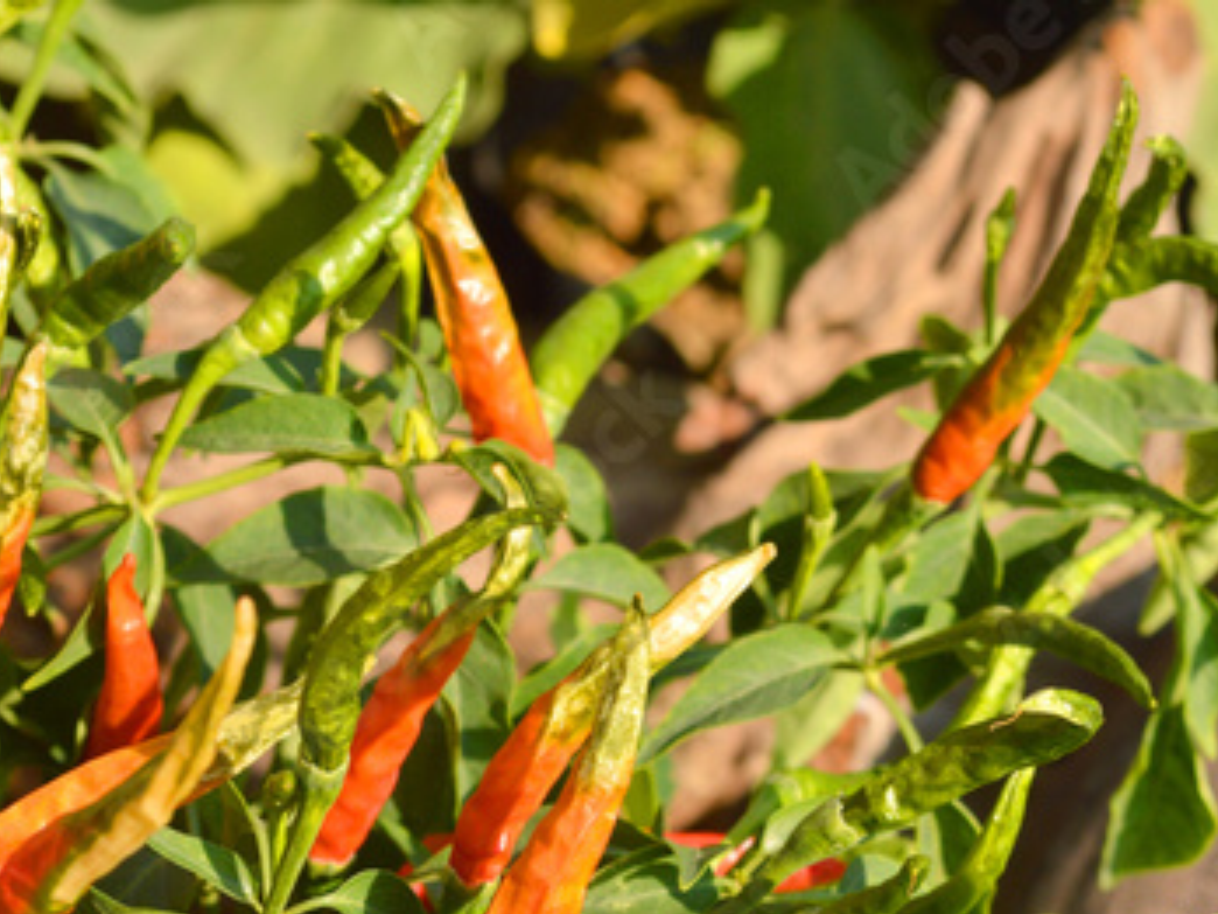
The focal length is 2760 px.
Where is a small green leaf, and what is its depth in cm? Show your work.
Location: (313, 537)
Endpoints: (211, 555), (407, 523)
Size in the image = sqrt((407 - 211)^2 + (555 - 523)^2) = 199 px
Actual size ≈ 2.6 cm
Distance from the camera = focal length * actual size / size in the image = 2760 * 2.6 / 199 = 36.1 cm
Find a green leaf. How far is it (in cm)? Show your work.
Location: (1037, 639)
Endpoints: (890, 649), (1142, 670)
Size in the image = sqrt((1142 - 890)^2 + (670 - 649)^2) = 253 px
Actual size ≈ 3.2 cm
Distance from the camera = focal length * actual size / size in the image = 2760 * 3.2 / 253 = 34.9 cm
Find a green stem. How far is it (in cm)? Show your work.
Location: (215, 485)
Endpoints: (152, 506), (285, 464)
Size in the image = sqrt((285 - 152)^2 + (506 - 464)^2) = 139 px
Actual size ≈ 1.8 cm
Distance from the camera = focal length * actual size / size in the image = 2760 * 1.8 / 139 = 35.7 cm
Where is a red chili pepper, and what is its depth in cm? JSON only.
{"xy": [540, 884], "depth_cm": 31.5}
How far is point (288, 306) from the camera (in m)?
0.354
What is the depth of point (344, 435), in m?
0.357
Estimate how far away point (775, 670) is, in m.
0.369
